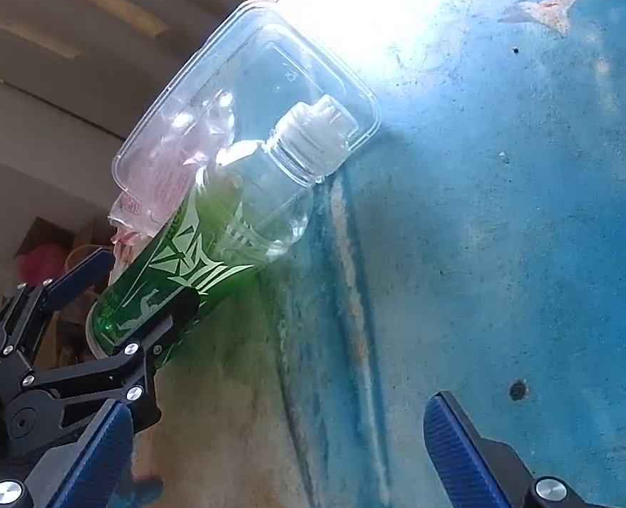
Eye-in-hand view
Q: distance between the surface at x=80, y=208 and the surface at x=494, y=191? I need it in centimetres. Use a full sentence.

A string stretched from the surface at x=80, y=208 to the surface at x=494, y=191 would measure 125 cm.

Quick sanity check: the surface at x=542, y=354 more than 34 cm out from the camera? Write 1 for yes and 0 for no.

0

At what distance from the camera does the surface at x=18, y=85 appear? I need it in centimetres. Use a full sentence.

In this image, the depth of the surface at x=18, y=85 is roughly 105 cm.

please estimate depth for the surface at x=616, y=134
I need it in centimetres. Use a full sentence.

The z-distance from the camera to the surface at x=616, y=134 is 15 cm.

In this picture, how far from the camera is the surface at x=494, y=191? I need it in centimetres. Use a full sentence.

The surface at x=494, y=191 appears at a camera distance of 19 cm.

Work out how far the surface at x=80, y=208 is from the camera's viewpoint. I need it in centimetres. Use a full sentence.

The surface at x=80, y=208 appears at a camera distance of 117 cm.

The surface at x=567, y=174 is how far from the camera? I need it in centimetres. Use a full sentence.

The z-distance from the camera to the surface at x=567, y=174 is 16 cm.

